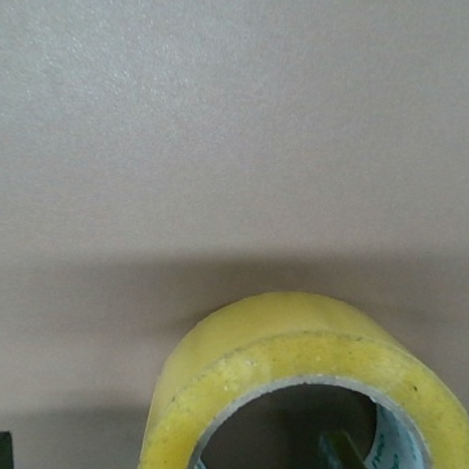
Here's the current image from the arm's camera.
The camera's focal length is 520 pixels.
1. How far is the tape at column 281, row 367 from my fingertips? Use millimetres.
49
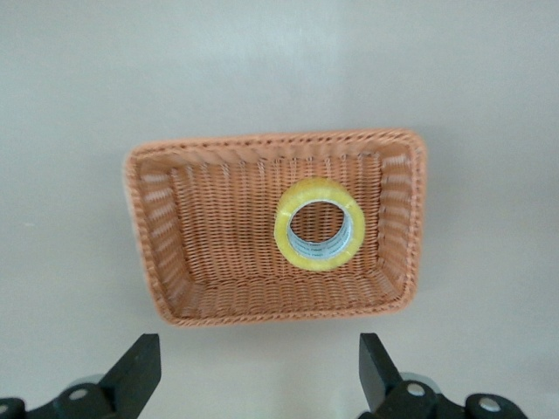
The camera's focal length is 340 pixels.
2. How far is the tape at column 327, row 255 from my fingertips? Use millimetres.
276
